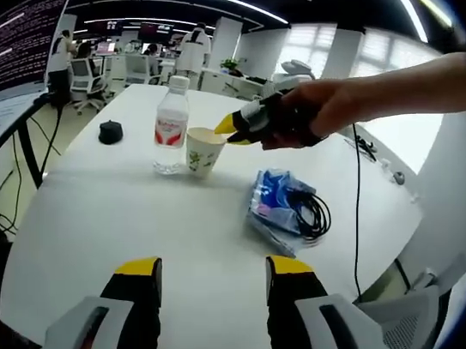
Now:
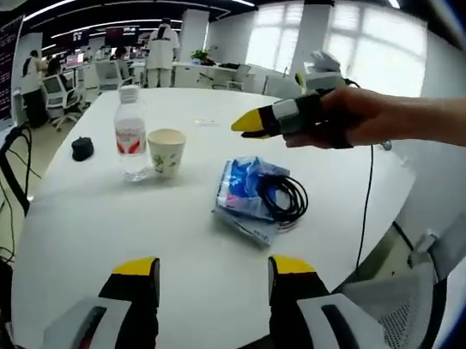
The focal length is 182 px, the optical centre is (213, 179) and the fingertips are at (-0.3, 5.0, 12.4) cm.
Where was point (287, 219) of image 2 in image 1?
[311, 234]
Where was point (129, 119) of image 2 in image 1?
[173, 110]
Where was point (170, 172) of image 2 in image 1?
[203, 172]
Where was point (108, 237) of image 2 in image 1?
[131, 226]
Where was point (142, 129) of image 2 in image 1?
[186, 122]
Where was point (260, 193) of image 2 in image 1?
[291, 206]
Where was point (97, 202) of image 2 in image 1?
[122, 189]
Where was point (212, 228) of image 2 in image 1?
[241, 234]
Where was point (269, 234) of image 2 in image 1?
[294, 247]
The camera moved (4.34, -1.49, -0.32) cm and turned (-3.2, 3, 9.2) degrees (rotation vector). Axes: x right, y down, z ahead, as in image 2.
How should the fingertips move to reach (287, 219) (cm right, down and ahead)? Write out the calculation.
Same point in image 1: (311, 234)
Lens distortion: too large to triangulate
Depth ≈ 29.1 cm
Right of the camera ≈ 12.7 cm
Down from the camera ≈ 6.9 cm
Offset = (right, down, depth) - fingertips = (12.7, 6.9, 29.1) - (-0.3, 5.0, 12.4) = (13.0, 1.9, 16.7) cm
If I closed now, would that point be between the fingertips? no
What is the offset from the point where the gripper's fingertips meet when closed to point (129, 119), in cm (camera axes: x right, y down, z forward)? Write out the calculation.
Same point in image 1: (173, 110)
Lens distortion: too large to triangulate
Depth ≈ 25.7 cm
Right of the camera ≈ -13.5 cm
Down from the camera ≈ -9.5 cm
Offset = (right, down, depth) - fingertips = (-13.5, -9.5, 25.7) - (-0.3, 5.0, 12.4) = (-13.2, -14.5, 13.3) cm
If I closed now, would that point be between the fingertips? no
